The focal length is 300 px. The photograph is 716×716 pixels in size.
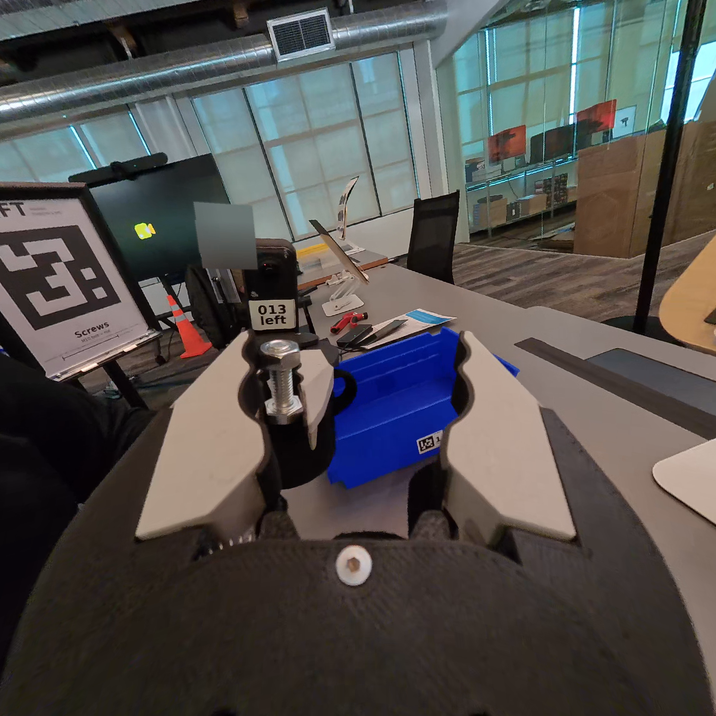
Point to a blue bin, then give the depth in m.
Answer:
(387,407), 0.580 m

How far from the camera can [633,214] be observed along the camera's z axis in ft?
8.314

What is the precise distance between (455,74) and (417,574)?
233.93 inches

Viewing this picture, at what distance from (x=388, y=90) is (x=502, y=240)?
2813mm

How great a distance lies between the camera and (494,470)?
0.069 meters

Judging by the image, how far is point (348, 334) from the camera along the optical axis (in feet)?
3.146

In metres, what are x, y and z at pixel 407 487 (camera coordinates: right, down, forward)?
(0.068, 0.177, 0.413)

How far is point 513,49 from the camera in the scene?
4.098m

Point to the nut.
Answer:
[283, 410]

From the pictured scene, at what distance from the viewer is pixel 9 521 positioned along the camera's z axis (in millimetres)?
224

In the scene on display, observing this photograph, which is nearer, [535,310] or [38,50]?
[535,310]

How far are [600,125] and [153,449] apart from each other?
20.517ft

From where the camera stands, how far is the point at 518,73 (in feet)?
13.829

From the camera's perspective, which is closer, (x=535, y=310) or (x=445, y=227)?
(x=535, y=310)

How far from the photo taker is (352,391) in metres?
0.239

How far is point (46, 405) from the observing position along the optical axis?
0.307m

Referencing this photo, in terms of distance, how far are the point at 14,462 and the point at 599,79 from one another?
6.660 meters

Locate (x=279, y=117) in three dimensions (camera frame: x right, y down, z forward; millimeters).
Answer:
(-1125, -3462, 4327)

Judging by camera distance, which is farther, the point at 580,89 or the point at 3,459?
the point at 580,89
